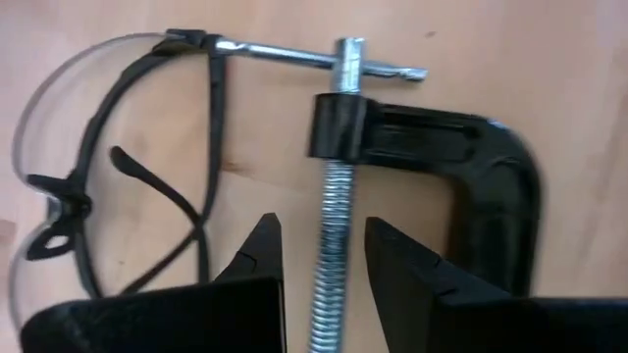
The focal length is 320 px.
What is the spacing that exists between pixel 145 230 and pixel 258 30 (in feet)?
0.320

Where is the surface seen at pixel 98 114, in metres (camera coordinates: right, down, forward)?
(-0.095, -0.029, 0.138)

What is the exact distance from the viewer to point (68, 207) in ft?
0.431

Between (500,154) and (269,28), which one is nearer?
(500,154)

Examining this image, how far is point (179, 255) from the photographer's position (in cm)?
13.6

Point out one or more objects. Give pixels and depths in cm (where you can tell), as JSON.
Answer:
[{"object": "black C-clamp", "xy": [491, 196], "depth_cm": 10.7}, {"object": "safety glasses", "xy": [88, 168]}]

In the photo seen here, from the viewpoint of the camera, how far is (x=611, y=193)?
11.4 cm

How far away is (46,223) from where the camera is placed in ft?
0.461

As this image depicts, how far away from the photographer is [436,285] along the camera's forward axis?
62 mm

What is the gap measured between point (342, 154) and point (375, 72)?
0.035 meters

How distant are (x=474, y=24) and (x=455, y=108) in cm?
3.2

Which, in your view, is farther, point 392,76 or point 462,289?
point 392,76

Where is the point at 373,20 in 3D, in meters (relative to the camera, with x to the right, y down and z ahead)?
(0.022, -0.062, 0.123)

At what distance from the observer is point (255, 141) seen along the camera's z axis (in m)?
0.130

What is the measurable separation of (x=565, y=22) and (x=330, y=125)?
0.310 ft

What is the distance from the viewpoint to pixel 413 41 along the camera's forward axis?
4.76 inches

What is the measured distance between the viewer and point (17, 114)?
0.145 metres

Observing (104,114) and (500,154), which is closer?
(500,154)
